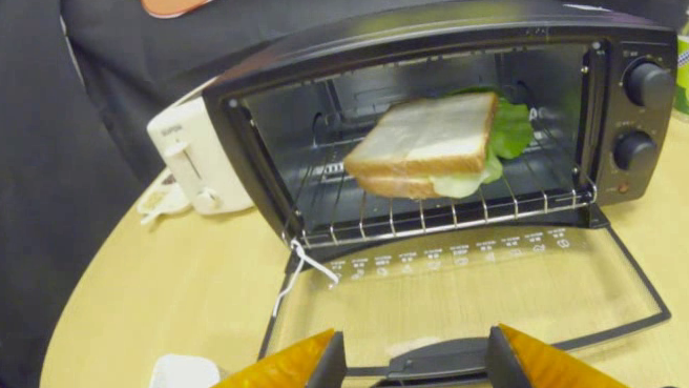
0.096 meters — is the spot at pixel (458, 283) closer than that to the camera? (Y/N) N
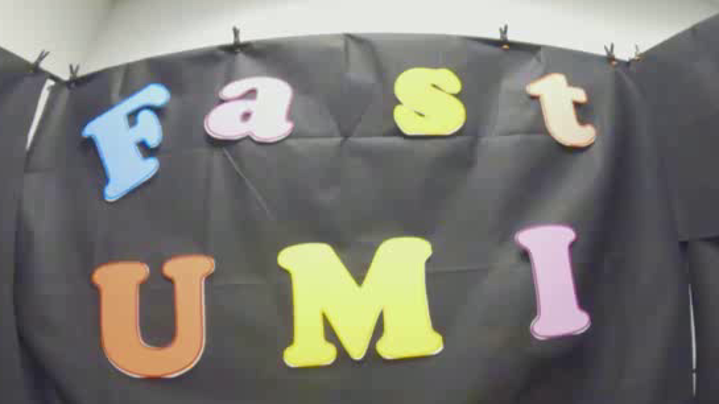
2 meters — is the spot at pixel (593, 211) closer than that to the camera? (Y/N) Y
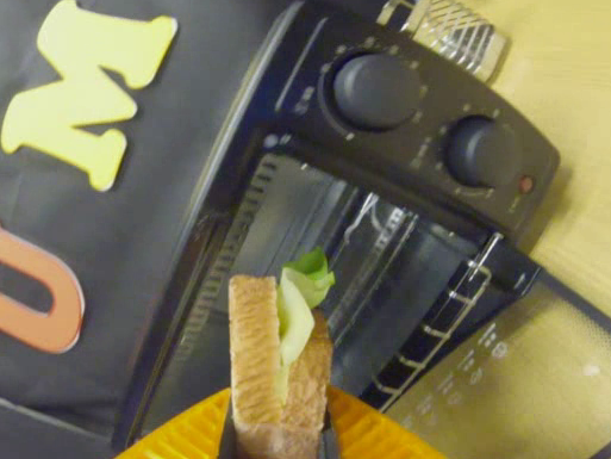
1 meter — is the spot at pixel (180, 138) closer than that to the camera? (Y/N) Y
